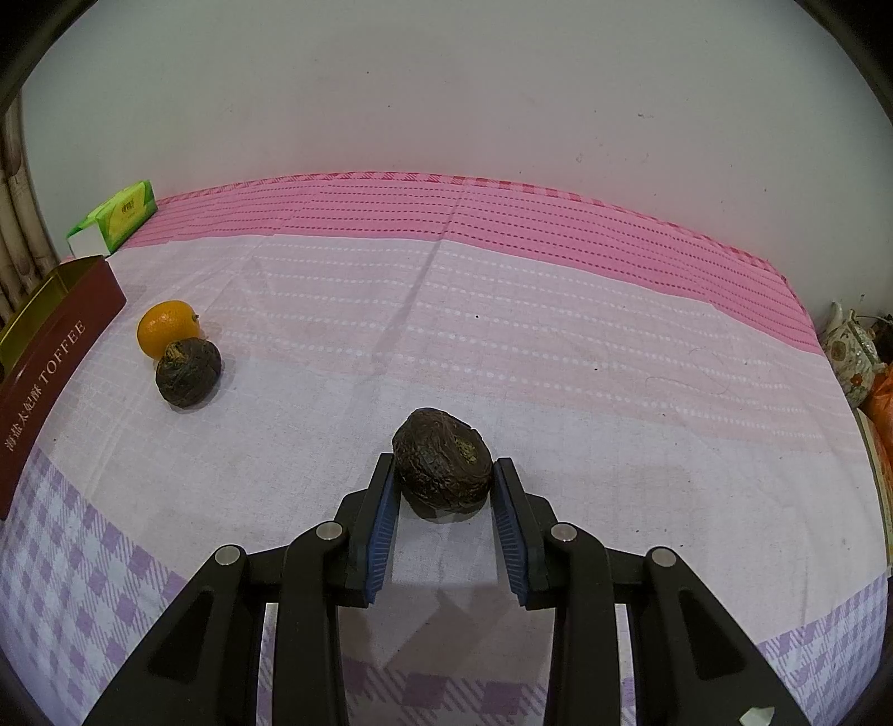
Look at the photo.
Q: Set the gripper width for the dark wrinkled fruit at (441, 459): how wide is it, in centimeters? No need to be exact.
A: 4
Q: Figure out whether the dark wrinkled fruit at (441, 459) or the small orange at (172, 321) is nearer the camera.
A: dark wrinkled fruit
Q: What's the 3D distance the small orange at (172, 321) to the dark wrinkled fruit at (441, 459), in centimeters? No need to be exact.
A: 16
